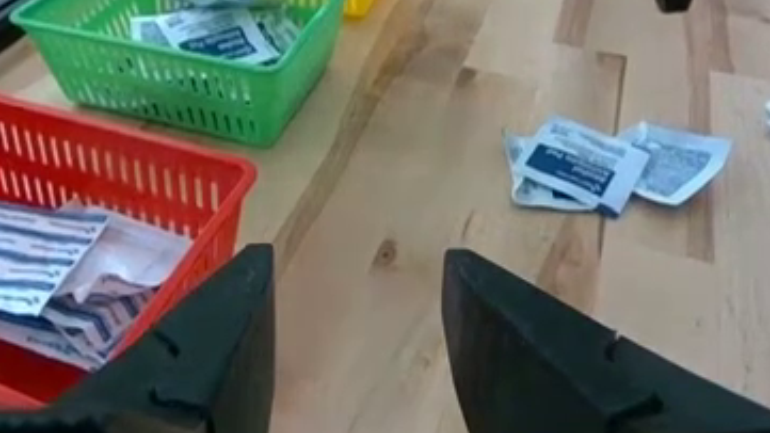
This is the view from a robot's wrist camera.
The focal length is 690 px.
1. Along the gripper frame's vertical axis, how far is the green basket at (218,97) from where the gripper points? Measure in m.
down by 0.031 metres
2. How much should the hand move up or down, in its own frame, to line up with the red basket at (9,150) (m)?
down by 0.045 metres
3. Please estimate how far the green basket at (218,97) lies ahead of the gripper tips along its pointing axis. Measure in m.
0.223 metres
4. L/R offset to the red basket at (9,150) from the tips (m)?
left by 0.138 metres
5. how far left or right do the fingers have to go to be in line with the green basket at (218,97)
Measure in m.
left by 0.051 metres
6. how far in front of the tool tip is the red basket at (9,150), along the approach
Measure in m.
0.186 metres
